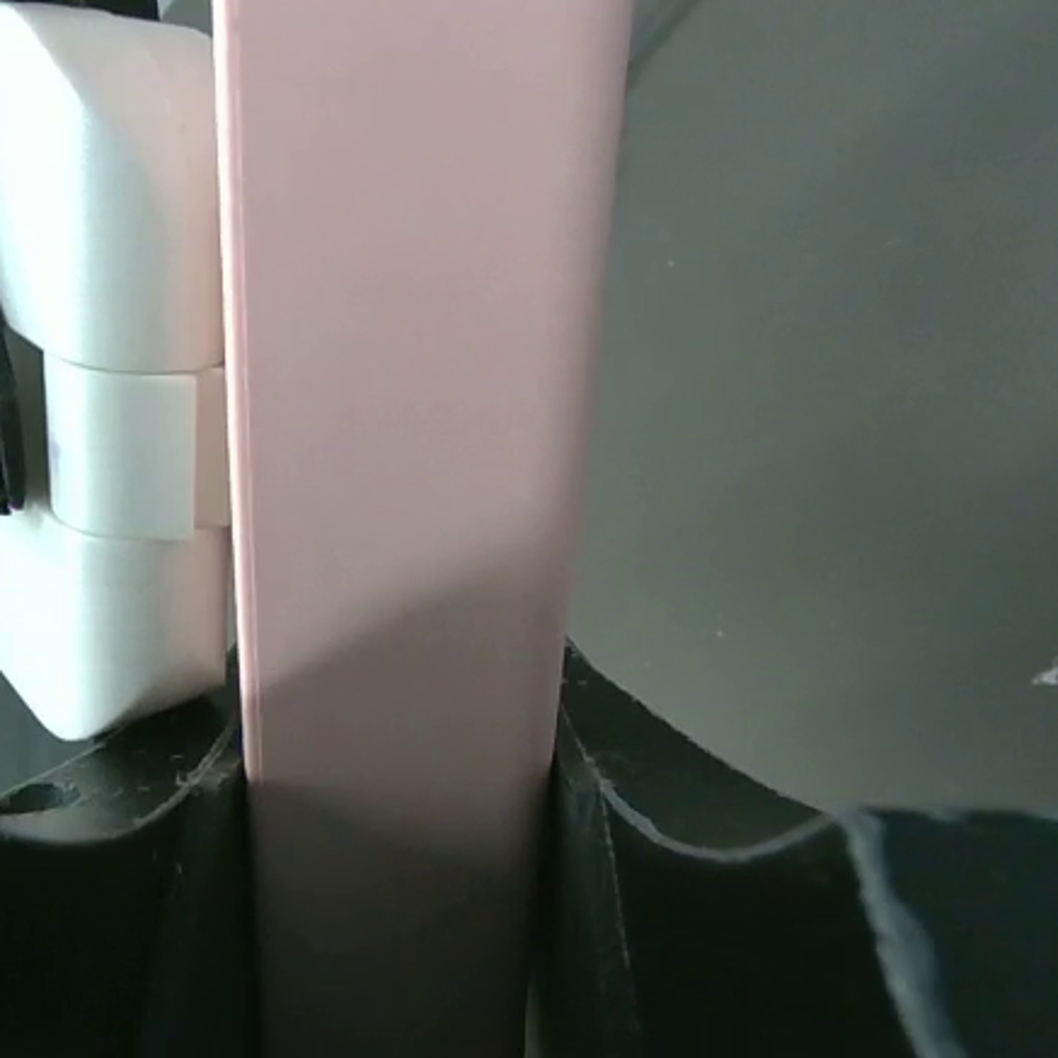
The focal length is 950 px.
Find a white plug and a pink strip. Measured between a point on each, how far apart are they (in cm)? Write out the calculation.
White plug: pixel (95, 383), depth ≈ 7.4 cm
Pink strip: pixel (405, 383), depth ≈ 6.9 cm
Offset in the image plane ≈ 2.4 cm
Depth offset = 7.4 − 6.9 = 0.5 cm
Distance = √(offset in the image plane² + depth offset²) = √(2.4² + 0.5²) = 2.5 cm
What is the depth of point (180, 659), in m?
0.088
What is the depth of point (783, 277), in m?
0.247
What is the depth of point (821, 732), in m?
0.208
